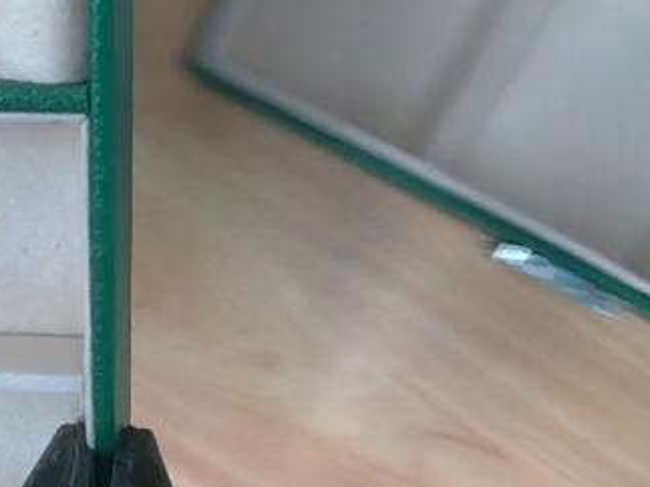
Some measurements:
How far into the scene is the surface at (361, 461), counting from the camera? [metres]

0.304 m

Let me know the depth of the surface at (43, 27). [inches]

4.1 in

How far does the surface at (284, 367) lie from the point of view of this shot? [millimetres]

298 mm

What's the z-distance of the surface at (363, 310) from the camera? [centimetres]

29.8 cm

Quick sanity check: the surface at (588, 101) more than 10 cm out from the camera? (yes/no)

Yes

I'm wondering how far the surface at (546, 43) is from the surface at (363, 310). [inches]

3.9 in

